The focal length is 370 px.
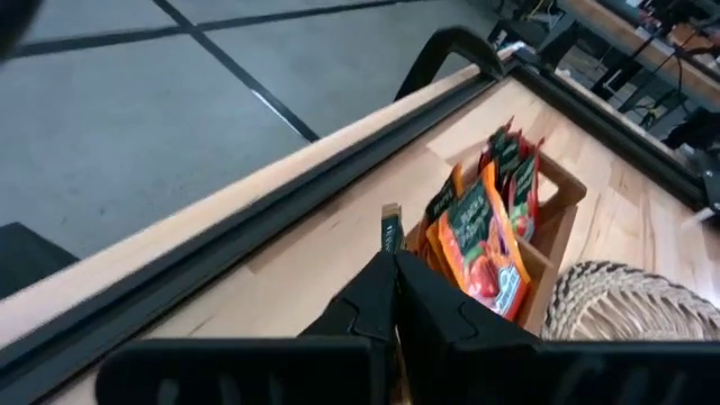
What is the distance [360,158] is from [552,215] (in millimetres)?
148

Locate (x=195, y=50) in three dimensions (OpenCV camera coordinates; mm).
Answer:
(-758, -709, 1641)

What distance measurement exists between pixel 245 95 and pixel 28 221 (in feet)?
2.973

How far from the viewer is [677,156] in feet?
1.932

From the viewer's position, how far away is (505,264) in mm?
191

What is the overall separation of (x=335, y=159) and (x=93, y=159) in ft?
3.888

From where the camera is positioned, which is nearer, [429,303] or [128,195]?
[429,303]

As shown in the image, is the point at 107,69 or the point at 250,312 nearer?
the point at 250,312

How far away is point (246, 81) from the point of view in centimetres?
164.1

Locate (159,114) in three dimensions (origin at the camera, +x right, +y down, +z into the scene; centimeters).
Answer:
(-73.9, -33.5, 131.8)

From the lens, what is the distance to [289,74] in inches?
71.27

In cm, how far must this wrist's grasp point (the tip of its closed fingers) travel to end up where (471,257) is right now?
7.4

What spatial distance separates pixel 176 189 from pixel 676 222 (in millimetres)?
1207

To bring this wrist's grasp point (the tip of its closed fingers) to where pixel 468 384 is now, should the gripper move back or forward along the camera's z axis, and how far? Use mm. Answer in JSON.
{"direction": "back", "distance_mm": 58}

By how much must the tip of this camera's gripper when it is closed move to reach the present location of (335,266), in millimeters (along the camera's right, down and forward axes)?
(-25, 16, 103)

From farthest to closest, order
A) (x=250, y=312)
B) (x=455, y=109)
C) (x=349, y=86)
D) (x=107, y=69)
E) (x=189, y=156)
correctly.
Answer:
(x=349, y=86)
(x=107, y=69)
(x=189, y=156)
(x=455, y=109)
(x=250, y=312)

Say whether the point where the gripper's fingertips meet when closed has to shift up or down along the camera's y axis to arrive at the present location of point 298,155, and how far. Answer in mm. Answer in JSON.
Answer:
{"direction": "up", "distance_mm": 54}

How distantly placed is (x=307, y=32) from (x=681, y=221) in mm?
2155

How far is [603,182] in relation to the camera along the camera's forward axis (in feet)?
1.406

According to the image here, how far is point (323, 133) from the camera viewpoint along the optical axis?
161.6 centimetres

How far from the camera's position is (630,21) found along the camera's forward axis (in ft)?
4.732

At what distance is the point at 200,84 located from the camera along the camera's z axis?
4.946 feet

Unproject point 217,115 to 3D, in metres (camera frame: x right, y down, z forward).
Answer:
(-0.570, -0.359, 1.433)

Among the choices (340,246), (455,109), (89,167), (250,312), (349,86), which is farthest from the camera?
(349,86)

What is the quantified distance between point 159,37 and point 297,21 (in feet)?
2.872

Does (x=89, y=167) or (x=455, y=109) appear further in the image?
(x=89, y=167)

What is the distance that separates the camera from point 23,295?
142mm
